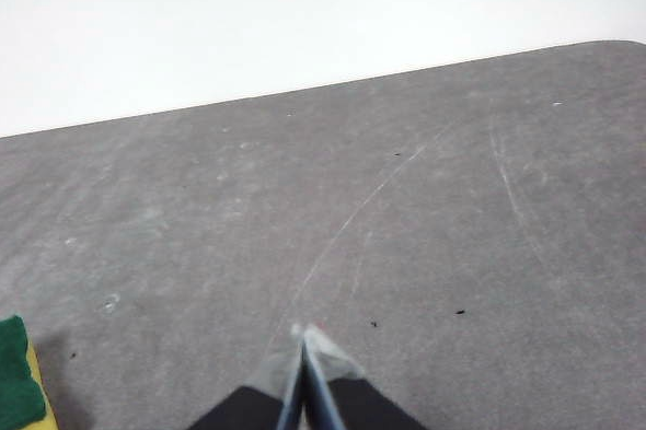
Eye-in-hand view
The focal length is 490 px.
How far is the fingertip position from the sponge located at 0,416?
~19.5 centimetres
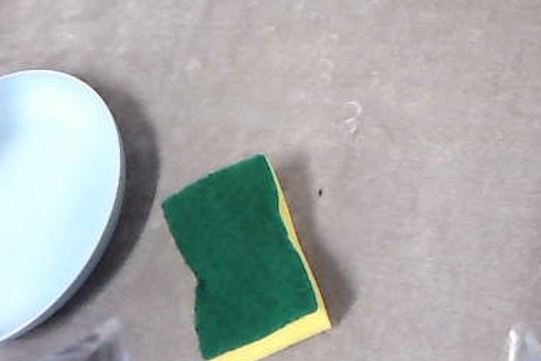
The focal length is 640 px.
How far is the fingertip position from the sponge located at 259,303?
~19.3 centimetres
